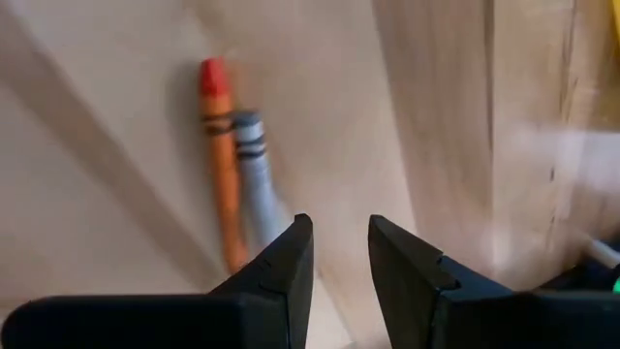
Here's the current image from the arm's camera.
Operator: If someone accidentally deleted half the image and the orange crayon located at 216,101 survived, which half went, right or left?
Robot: right
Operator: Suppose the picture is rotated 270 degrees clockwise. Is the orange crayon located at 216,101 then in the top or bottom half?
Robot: bottom
